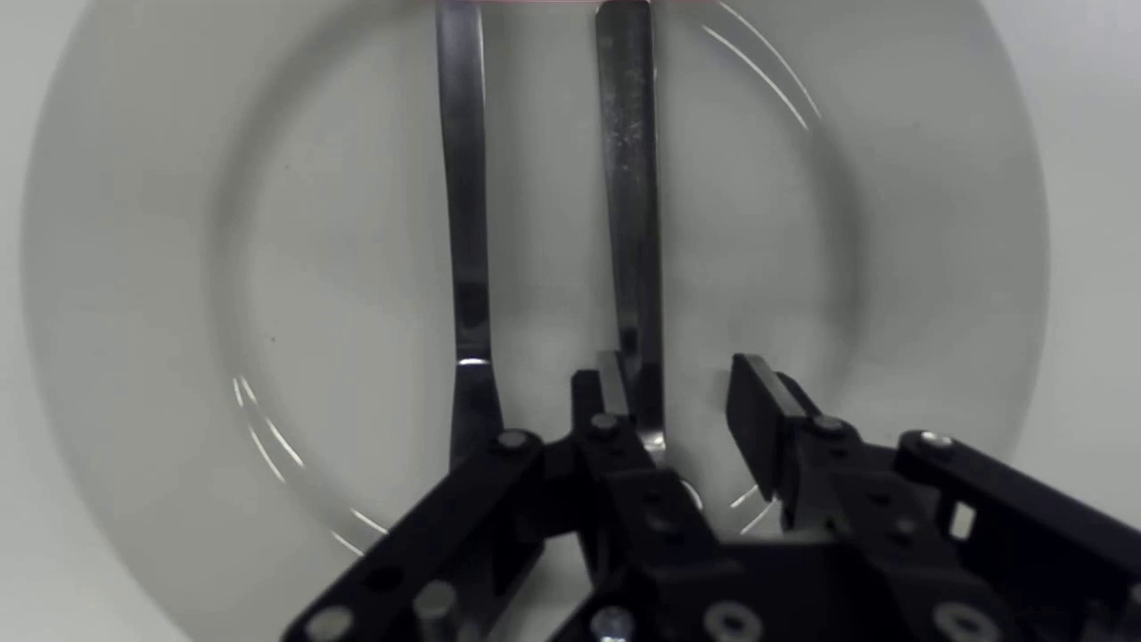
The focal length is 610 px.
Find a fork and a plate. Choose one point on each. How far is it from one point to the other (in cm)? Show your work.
Fork: at (633, 178), depth ~ 15.9 cm
Plate: at (338, 284), depth ~ 17.2 cm
Gap in the image plane ~ 8.6 cm
Depth gap = 17.2 - 15.9 = 1.3 cm
Total distance = sqrt(gap in the image plane**2 + depth gap**2) = sqrt(8.6**2 + 1.3**2) = 8.7 cm
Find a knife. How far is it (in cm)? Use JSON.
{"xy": [466, 178], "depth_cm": 16.0}
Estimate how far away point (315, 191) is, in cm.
17.1
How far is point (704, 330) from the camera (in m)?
0.17
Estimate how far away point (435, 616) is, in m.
0.08
